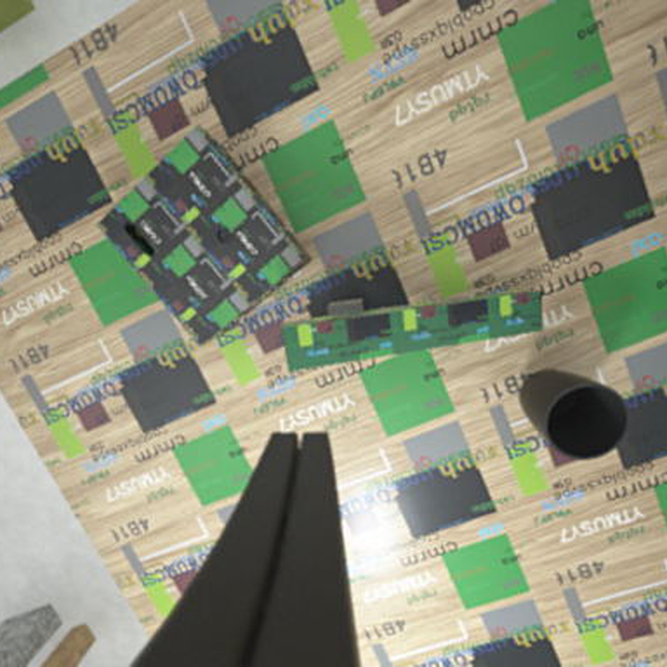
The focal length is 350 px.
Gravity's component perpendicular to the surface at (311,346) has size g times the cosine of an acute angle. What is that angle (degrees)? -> 14
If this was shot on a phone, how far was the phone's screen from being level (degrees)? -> 11
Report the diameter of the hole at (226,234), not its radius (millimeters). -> 17
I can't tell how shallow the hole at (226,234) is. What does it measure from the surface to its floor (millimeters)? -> 7
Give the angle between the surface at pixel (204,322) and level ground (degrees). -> 0
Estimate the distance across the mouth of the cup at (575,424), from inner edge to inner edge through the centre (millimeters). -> 70
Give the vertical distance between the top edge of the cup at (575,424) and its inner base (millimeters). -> 69
